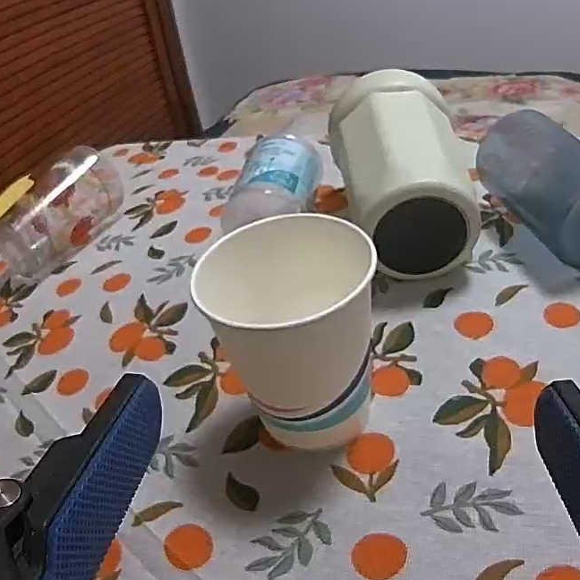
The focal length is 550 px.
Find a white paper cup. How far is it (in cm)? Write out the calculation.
Position in the image: (280, 288)
Endpoints: (276, 439), (286, 216)
Apparent size = √((286 − 276)² + (439 − 216)²) = 223 px
Actual size ≈ 9.4 cm
Distance from the camera = focal length × actual size / apparent size = 550 × 9.4 / 223 = 23.2 cm
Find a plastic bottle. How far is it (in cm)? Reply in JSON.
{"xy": [568, 195], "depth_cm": 28.3}
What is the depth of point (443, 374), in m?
0.256
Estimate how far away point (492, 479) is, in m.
0.203
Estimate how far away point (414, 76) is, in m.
0.369
